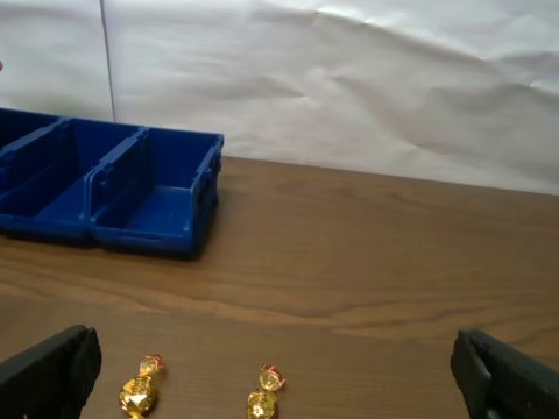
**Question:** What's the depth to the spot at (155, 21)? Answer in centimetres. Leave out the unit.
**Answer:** 52.8

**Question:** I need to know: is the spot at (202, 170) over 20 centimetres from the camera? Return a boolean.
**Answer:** True

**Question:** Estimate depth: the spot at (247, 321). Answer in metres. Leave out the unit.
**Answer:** 0.325

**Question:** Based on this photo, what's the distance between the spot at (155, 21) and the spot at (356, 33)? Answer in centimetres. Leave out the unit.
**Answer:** 27.8

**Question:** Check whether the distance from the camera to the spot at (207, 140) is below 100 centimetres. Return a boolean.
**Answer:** True

